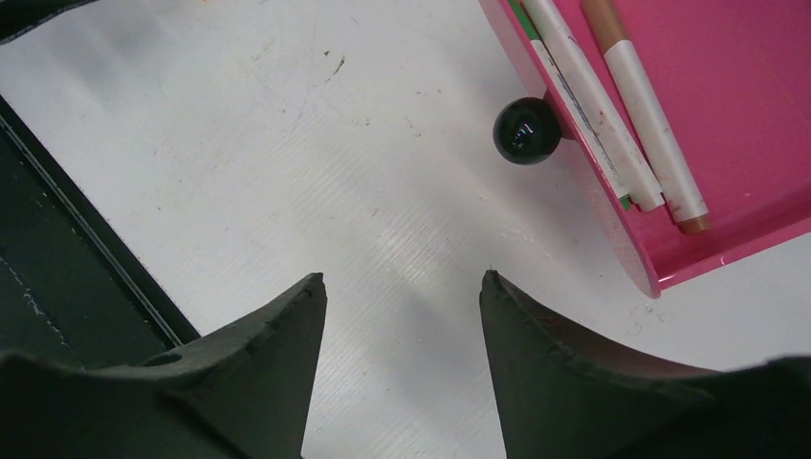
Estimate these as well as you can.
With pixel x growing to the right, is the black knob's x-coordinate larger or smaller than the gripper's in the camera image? larger
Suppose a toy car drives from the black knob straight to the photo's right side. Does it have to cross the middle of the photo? no
